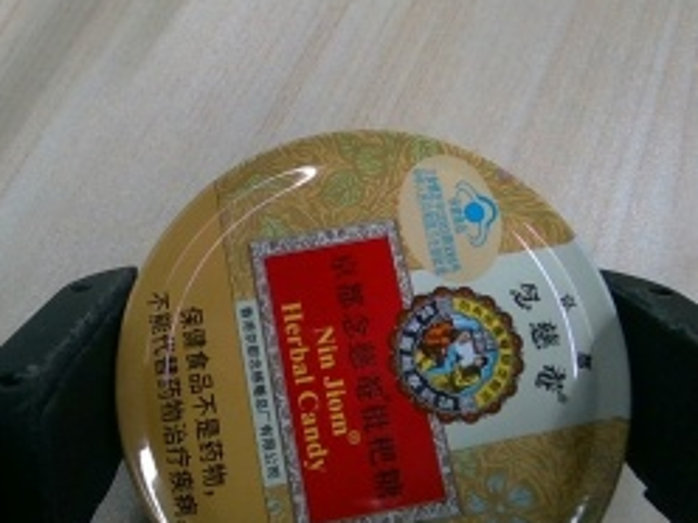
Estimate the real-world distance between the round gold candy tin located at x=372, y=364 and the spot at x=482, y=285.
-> 19 mm.
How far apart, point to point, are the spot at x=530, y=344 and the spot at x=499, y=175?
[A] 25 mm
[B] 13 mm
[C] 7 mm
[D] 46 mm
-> A
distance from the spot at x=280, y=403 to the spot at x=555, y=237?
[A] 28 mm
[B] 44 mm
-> B
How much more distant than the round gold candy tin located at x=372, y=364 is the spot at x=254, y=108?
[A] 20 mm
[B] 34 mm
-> B
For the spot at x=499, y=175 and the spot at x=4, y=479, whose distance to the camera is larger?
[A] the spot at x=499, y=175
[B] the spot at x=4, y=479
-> A
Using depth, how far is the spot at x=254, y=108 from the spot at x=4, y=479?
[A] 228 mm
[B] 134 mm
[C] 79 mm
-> C
